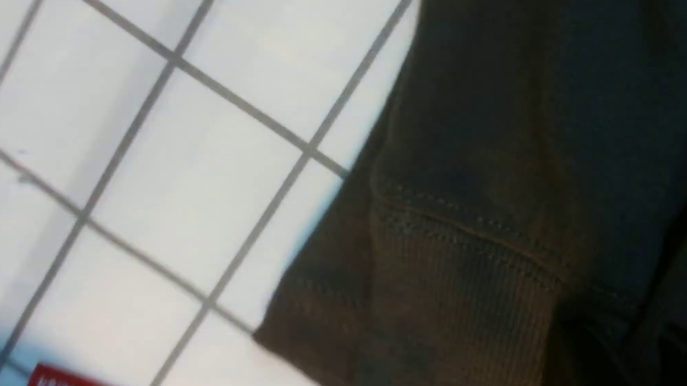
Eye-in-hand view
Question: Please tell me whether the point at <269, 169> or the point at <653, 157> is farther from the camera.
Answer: the point at <269, 169>

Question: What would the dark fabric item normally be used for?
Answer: It looks like a garment, so it would normally be worn.

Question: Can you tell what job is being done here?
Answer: It isn't clear, but it may involve handling the dark piece of clothing lying on the white surface.

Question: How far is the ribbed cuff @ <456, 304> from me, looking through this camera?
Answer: approx. 123 millimeters

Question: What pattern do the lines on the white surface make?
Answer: The grey lines cross to form a grid of squares.

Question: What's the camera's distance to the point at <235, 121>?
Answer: approx. 146 millimeters

